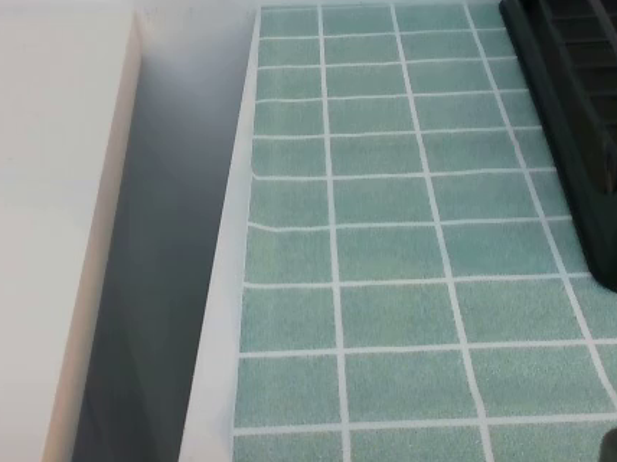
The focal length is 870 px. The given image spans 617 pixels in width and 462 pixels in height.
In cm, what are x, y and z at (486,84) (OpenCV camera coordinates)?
(11.6, -9.6, 57.7)

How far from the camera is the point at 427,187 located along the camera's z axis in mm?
489

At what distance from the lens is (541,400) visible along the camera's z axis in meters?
0.366

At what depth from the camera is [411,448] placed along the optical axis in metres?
0.349

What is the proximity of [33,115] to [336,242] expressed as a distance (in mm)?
225

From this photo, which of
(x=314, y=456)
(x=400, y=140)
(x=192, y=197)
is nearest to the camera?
(x=314, y=456)

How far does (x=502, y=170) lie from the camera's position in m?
0.499

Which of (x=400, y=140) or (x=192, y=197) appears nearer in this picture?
(x=400, y=140)

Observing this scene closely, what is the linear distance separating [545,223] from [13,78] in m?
0.362

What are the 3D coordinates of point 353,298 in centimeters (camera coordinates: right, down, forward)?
(2.2, 3.3, 42.0)

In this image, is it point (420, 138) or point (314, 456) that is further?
point (420, 138)

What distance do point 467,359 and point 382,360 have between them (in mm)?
38

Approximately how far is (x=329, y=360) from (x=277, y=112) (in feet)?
0.715

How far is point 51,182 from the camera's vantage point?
0.499m

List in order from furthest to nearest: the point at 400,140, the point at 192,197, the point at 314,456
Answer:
the point at 192,197 → the point at 400,140 → the point at 314,456

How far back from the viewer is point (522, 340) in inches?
15.52

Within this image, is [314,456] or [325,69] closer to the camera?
[314,456]

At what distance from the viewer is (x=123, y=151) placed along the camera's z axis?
22.43 inches

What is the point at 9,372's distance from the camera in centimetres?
38.3

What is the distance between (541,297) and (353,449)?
0.127 m

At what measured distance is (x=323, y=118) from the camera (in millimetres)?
551

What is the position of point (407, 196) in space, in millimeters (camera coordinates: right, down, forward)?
(55, -19, 484)

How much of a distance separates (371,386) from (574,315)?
0.343ft
